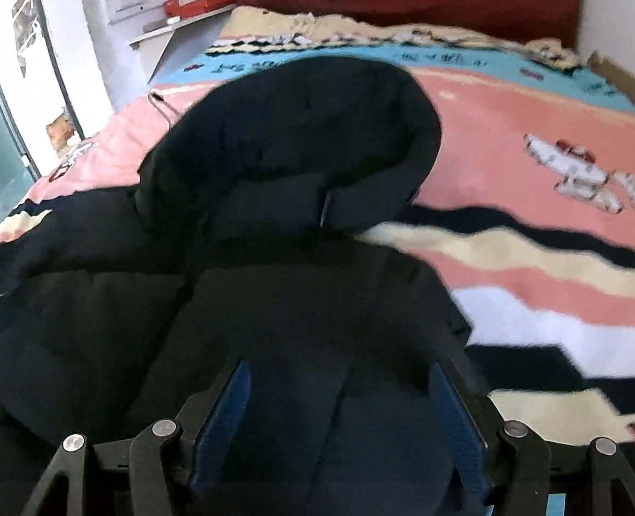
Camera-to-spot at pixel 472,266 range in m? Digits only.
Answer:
0.275
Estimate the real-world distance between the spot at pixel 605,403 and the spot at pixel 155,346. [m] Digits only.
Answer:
0.302
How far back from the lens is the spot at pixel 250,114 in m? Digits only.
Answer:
0.343
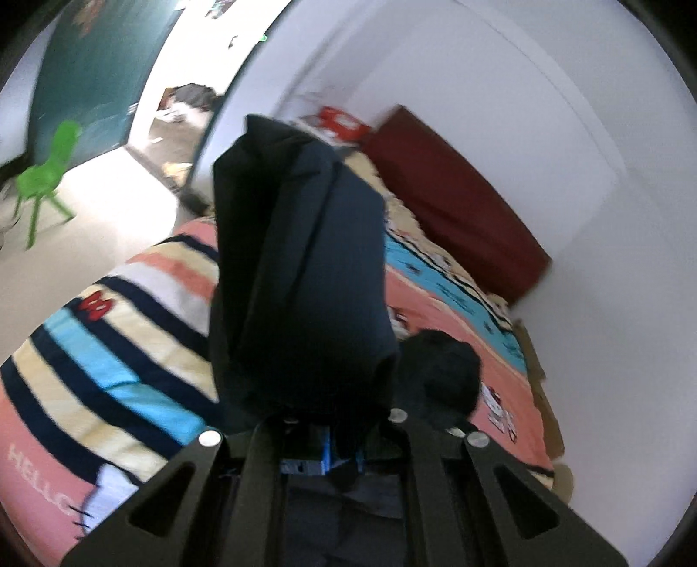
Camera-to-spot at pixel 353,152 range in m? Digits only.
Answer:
1.388
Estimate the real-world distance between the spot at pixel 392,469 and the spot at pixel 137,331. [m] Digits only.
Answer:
0.378
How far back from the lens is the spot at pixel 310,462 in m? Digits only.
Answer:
0.067
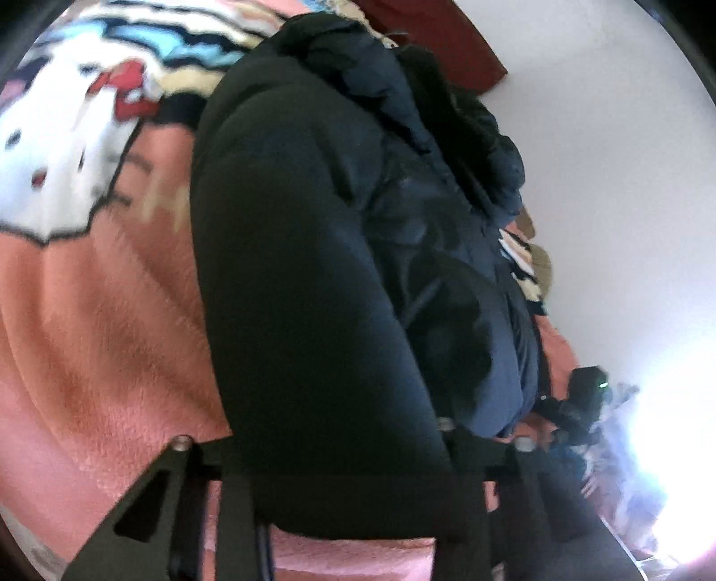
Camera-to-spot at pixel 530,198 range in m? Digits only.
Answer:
1.052
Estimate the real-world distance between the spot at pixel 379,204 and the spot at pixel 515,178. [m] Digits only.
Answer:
0.224
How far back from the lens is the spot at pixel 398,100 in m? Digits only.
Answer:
0.211
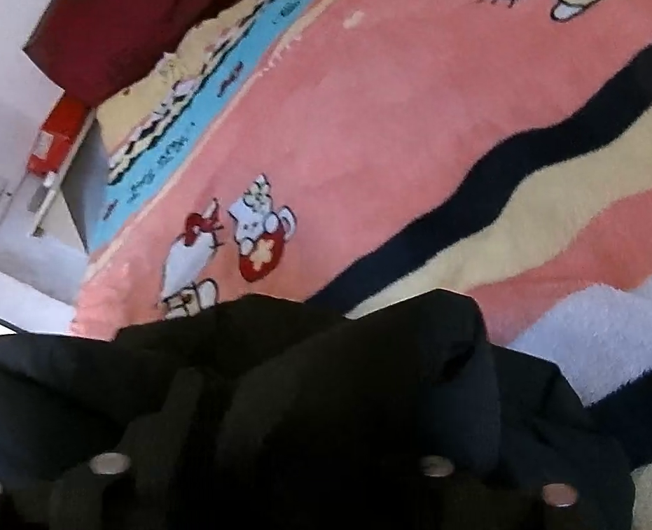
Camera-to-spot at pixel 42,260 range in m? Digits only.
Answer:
1.175
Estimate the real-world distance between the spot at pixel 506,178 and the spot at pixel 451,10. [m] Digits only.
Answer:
0.244
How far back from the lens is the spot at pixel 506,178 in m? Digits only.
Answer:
0.246
